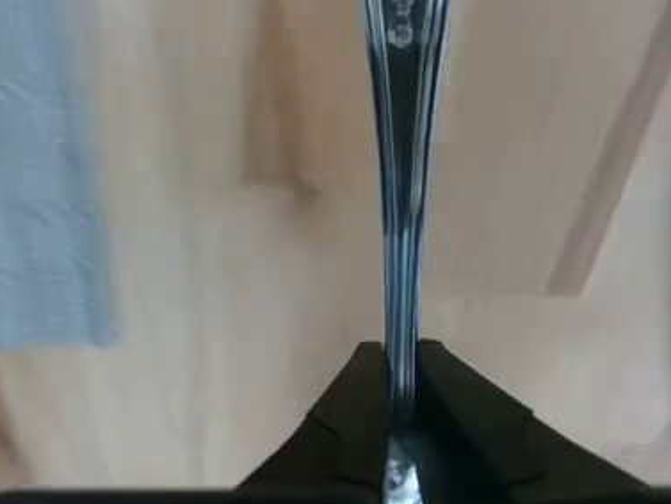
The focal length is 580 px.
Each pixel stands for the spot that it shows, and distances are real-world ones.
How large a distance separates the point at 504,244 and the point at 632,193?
2.9 centimetres

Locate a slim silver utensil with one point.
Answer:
[399,157]

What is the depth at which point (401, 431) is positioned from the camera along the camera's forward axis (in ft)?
0.305

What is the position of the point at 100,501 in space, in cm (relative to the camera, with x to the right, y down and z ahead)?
(-1.4, 1.5, 3.4)

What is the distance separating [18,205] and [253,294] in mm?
47

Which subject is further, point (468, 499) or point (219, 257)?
point (219, 257)

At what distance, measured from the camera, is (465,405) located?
7.6cm

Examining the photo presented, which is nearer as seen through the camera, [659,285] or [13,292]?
[13,292]

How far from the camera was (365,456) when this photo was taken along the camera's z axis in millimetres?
63

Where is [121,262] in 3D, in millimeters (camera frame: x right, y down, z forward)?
(-42, 2, 114)

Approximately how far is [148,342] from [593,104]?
0.338 ft

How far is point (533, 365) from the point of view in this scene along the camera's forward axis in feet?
0.481

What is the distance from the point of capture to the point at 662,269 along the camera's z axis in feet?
0.446

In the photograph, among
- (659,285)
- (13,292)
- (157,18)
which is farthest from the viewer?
(659,285)

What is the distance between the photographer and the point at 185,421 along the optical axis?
139mm

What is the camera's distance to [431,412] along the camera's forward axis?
0.082 meters

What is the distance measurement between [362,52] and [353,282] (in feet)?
0.156

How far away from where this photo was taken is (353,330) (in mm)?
131
